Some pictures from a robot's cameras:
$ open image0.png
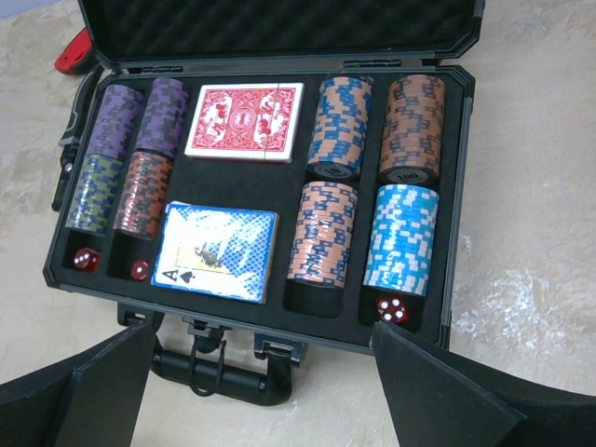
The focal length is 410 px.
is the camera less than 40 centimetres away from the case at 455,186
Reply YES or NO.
YES.
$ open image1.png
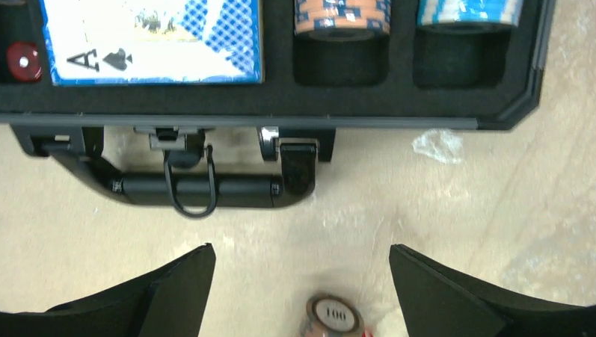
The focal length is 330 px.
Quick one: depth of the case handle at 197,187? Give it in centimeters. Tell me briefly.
19.0 centimetres or so.
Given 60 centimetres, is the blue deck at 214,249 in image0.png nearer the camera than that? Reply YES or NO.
YES.
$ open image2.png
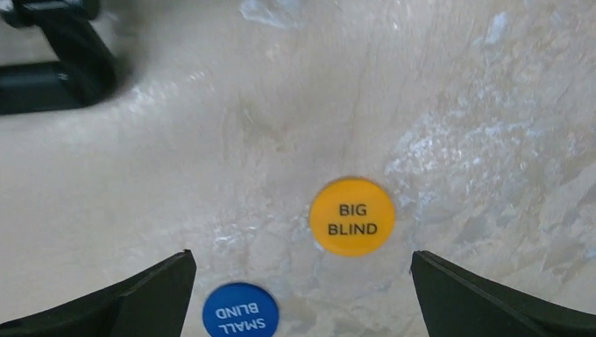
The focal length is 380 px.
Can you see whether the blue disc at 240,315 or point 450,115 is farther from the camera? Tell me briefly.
The blue disc at 240,315.
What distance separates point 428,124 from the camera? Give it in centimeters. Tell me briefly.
Maybe 20.4 centimetres.
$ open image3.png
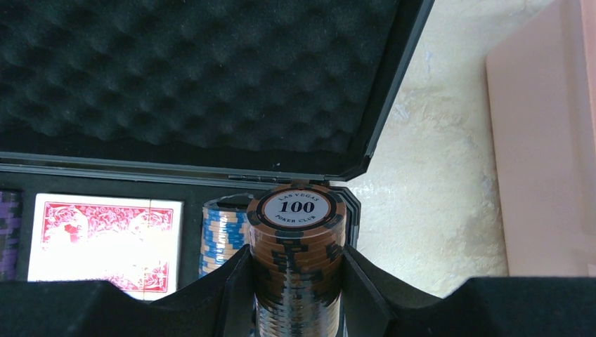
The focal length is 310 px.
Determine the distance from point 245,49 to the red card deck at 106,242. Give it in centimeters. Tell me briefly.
About 15.0 centimetres.
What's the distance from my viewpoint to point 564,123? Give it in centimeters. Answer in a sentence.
It's roughly 19.6 centimetres from the lens.
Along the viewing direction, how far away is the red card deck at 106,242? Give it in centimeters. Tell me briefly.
About 19.4 centimetres.
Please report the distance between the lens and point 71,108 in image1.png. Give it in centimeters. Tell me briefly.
Close to 15.1 centimetres.
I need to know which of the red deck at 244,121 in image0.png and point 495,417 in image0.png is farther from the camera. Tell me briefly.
The red deck at 244,121 in image0.png, by depth.
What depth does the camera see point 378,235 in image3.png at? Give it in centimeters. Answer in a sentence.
The depth is 27.2 centimetres.
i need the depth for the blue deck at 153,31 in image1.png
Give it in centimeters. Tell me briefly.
Roughly 13.3 centimetres.
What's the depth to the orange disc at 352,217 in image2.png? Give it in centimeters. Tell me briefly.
21.9 centimetres from the camera.
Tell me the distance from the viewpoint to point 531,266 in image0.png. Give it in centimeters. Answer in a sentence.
Point 531,266 in image0.png sits about 29.9 centimetres away.
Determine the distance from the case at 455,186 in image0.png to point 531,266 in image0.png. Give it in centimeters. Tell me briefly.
About 8.7 centimetres, straight-line.
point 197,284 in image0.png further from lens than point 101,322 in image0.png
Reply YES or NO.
NO.
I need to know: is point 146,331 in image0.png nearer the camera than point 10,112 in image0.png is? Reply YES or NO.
YES.
